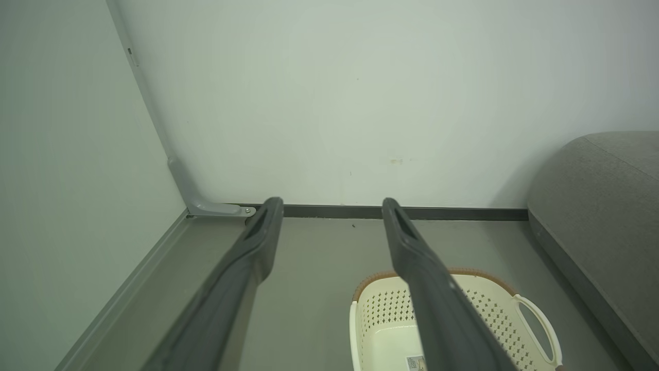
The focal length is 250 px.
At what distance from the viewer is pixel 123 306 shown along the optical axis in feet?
1.834

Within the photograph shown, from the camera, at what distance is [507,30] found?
504mm

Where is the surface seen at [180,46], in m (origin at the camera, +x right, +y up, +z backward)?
(-0.343, 0.344, -0.554)

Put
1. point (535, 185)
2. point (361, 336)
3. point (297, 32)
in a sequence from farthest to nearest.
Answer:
point (535, 185), point (297, 32), point (361, 336)

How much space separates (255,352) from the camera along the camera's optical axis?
1.649 feet

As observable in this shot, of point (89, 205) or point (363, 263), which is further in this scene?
point (363, 263)

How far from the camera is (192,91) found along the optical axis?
0.613 metres

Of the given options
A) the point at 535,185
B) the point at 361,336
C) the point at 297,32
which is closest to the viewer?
the point at 361,336

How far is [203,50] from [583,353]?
104.8 centimetres

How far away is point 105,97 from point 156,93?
0.138 metres

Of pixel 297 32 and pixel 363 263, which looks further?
pixel 363 263

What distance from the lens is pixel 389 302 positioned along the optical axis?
1.676 feet

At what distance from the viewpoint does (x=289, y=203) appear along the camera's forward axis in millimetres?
801

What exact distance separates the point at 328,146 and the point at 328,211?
0.224m

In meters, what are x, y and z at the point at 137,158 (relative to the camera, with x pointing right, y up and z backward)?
(-0.462, 0.089, -0.581)

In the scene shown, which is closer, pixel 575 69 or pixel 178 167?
pixel 575 69

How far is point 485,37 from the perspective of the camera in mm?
515

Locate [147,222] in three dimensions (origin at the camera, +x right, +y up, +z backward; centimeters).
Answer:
(-46.2, -6.6, -61.5)

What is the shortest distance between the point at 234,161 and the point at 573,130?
90.8 cm

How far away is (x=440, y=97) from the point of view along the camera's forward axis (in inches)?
23.26

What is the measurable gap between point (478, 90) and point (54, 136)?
855mm

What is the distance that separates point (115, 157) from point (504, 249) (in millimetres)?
1007

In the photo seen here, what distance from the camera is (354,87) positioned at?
23.26 inches
